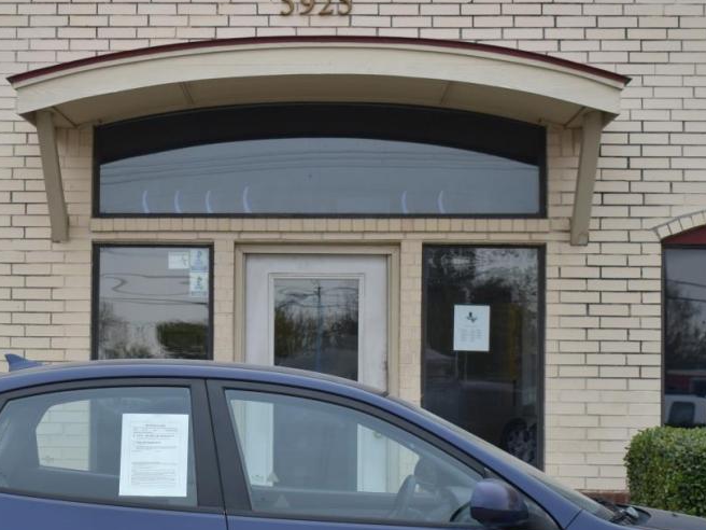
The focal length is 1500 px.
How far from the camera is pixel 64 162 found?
1030 cm

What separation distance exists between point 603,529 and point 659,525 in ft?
1.24

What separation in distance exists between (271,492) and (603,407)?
213 inches

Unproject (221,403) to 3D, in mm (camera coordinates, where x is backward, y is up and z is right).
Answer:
(-5407, -502, -478)

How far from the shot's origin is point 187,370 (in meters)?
5.49

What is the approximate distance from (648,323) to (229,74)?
132 inches

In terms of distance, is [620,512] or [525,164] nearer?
[620,512]

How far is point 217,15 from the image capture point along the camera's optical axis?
10.5 metres

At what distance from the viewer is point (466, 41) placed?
9.86 metres

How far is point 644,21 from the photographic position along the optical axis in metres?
10.7

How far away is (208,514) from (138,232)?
17.5ft

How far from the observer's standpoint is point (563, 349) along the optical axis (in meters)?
10.3

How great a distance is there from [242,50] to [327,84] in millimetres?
703

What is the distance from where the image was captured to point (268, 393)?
5455mm

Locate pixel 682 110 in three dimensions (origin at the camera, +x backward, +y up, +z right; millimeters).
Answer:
(-10639, 1059, 2258)

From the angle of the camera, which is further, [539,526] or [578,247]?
[578,247]

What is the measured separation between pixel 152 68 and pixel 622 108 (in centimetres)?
329

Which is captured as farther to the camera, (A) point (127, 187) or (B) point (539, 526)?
(A) point (127, 187)

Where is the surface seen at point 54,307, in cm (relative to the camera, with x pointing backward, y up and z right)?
(-1021, -29, -206)

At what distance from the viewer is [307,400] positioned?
5.46 metres

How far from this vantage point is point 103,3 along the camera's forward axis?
10527 mm
